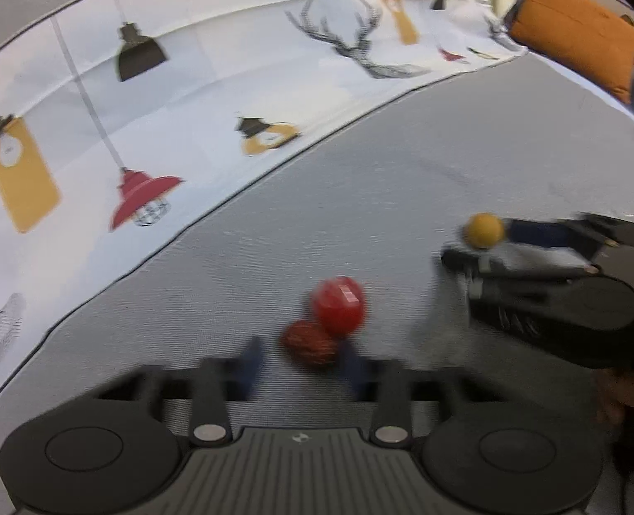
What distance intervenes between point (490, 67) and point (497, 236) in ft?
1.717

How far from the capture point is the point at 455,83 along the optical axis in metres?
0.391

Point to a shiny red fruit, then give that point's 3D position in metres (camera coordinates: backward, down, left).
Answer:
(339, 306), at (-0.160, 0.025, -0.012)

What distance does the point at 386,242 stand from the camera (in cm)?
20.7

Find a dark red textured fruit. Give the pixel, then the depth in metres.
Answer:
(310, 343), 0.155 metres

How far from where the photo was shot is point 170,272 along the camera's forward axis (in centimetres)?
20.4

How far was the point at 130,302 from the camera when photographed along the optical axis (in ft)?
0.621

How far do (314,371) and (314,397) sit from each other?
0.57 inches

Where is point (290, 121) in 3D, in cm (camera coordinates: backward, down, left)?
(-31.0, -14.7, 2.8)

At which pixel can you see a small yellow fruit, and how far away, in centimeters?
[484,230], 19.7 centimeters

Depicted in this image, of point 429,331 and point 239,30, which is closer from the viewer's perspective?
point 429,331

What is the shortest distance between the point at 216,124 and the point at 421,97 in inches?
10.29

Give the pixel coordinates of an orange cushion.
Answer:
(577, 41)

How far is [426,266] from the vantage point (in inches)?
7.60

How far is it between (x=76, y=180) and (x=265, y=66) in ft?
0.826

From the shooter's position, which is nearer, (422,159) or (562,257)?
(562,257)

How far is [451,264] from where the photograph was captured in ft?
0.612

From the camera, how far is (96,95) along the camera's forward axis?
220 mm

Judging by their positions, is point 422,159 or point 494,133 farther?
point 494,133

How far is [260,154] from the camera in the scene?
0.280 meters

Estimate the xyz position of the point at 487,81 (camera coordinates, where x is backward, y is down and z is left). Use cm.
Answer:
(-41.3, -30.7, -29.8)
